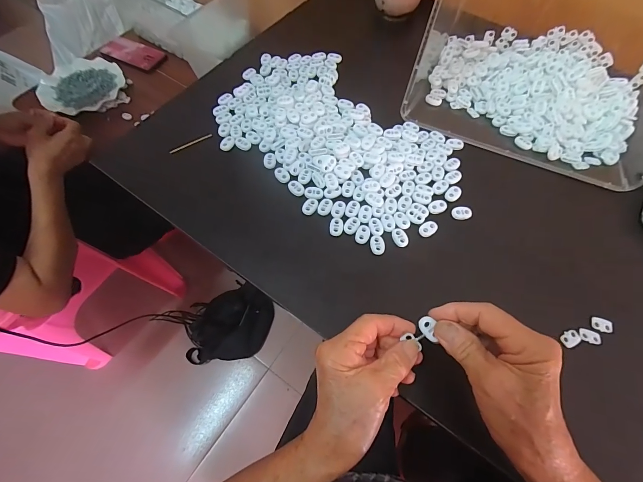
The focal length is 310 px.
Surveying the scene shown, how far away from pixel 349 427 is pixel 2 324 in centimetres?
73.5

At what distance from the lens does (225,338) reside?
0.995 meters

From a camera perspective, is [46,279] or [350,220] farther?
[46,279]

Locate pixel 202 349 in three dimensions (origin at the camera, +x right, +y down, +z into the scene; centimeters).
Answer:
(-38.4, 35.1, 99.9)

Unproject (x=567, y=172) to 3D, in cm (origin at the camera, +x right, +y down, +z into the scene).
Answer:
(31.1, -8.6, 39.0)

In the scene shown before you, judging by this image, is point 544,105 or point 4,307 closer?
point 544,105

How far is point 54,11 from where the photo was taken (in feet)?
3.122

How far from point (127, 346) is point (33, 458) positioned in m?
0.843

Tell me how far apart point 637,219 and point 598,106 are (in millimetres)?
155

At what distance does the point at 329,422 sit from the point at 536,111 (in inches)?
17.79

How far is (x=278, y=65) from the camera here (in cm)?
47.0

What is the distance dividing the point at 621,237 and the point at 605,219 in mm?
26

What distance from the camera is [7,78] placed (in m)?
0.992

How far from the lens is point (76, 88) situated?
748 mm

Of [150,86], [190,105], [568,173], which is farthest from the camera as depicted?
[150,86]

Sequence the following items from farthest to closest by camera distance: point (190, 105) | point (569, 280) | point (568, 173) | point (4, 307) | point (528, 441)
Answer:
point (4, 307) → point (190, 105) → point (568, 173) → point (569, 280) → point (528, 441)

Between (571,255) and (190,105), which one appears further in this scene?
(190,105)

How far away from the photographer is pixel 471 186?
1.250 feet

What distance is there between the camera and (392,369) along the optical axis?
233mm

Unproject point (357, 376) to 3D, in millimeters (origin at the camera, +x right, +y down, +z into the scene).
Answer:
(26, 99, 224)

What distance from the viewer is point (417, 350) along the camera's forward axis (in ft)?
0.851

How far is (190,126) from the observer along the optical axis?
457 millimetres

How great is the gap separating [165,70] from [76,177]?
1.267 feet
